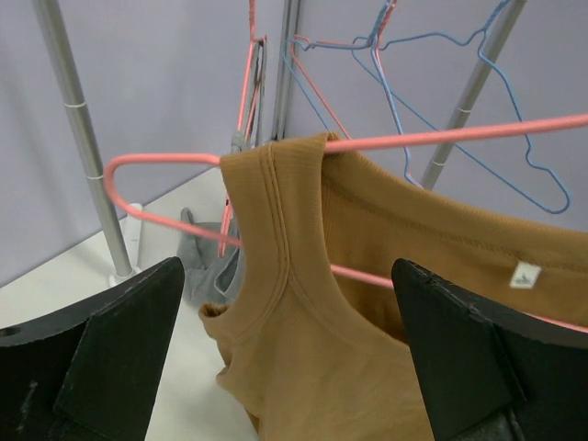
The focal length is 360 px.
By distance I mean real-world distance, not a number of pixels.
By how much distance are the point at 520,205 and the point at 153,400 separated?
0.77 metres

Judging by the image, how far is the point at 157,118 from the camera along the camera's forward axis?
66.9 centimetres

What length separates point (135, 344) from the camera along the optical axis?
106 millimetres

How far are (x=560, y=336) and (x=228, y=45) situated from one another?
0.77 meters

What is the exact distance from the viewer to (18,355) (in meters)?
0.06

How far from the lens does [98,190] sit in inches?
17.98

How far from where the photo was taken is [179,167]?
2.602 feet

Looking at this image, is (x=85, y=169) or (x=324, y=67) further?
(x=324, y=67)

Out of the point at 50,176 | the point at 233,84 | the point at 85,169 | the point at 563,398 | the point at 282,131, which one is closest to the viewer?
the point at 563,398

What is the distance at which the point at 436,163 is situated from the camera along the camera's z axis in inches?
21.76

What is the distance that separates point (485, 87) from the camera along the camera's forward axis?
0.63 meters

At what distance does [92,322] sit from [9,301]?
0.66 metres

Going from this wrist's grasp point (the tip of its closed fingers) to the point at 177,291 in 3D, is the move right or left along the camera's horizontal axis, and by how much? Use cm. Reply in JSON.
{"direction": "left", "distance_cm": 4.6}

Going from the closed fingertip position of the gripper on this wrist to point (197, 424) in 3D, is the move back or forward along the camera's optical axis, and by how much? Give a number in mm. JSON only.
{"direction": "forward", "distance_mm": 348}

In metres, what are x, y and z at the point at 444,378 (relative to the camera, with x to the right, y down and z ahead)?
(0.044, 0.046, 0.105)

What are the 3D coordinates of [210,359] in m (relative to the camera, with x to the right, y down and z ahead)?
(-0.133, 0.214, 0.561)

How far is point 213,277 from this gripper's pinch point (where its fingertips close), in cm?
49.4

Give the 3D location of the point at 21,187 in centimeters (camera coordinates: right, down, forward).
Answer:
(-41.6, -5.5, 53.7)

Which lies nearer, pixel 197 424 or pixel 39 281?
pixel 197 424

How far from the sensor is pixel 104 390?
8.9 centimetres

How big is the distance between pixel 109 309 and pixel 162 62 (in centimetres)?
62.7

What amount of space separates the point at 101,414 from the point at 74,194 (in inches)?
24.99

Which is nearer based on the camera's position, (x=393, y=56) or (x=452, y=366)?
(x=452, y=366)

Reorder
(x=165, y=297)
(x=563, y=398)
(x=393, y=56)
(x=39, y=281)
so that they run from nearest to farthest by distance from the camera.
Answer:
(x=563, y=398)
(x=165, y=297)
(x=39, y=281)
(x=393, y=56)

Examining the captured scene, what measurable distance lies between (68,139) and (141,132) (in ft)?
0.43

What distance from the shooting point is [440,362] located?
10.7 cm

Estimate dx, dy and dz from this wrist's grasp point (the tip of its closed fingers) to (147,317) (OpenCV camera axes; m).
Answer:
(-0.046, 0.011, -0.034)
